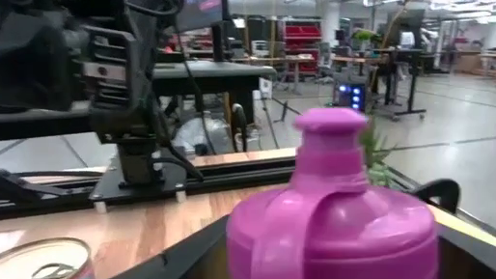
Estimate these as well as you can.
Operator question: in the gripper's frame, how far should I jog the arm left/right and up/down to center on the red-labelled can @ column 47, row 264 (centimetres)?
left by 22.5 centimetres, down by 11.1 centimetres
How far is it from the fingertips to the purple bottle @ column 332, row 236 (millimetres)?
around 47 millimetres
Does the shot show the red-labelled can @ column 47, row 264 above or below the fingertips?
below
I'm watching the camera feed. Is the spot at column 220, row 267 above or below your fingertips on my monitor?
below
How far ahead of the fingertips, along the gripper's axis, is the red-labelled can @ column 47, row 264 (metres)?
around 0.130 metres
